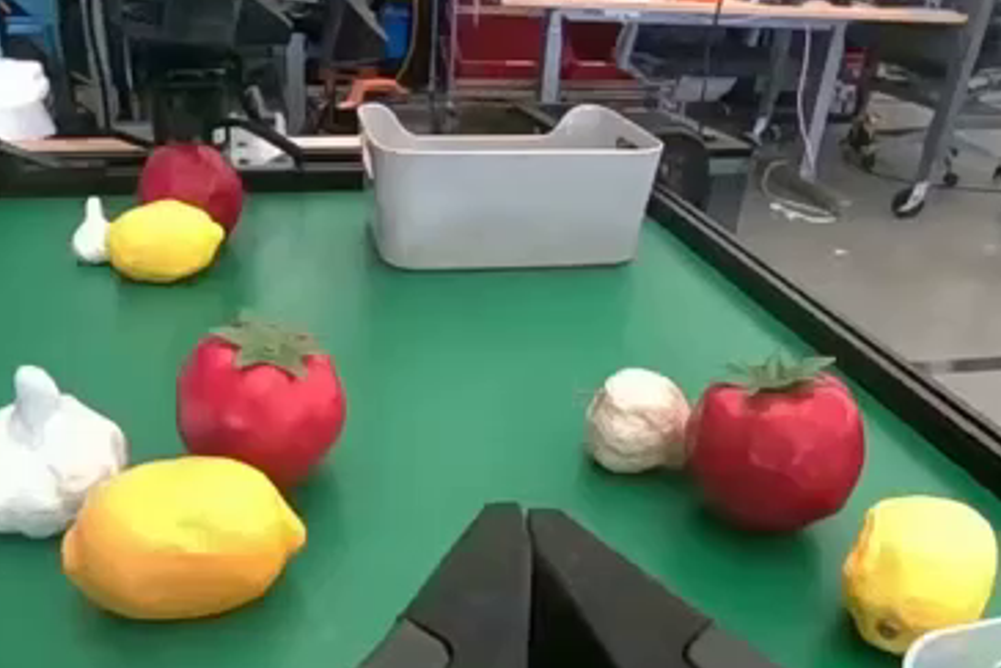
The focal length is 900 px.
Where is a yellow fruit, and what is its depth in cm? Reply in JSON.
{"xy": [185, 537], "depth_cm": 28.8}
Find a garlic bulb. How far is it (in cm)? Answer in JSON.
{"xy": [639, 413], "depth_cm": 37.9}
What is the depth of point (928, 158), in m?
3.629
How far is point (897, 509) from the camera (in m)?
0.309
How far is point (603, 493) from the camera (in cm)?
38.6
